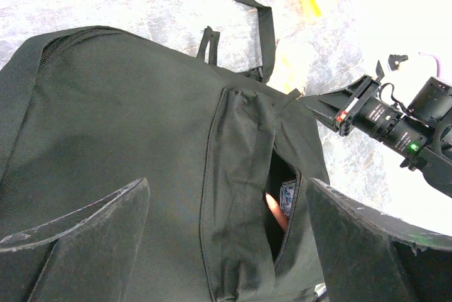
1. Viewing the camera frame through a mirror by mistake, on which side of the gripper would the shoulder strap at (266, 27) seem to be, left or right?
left
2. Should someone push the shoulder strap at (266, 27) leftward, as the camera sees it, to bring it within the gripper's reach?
yes
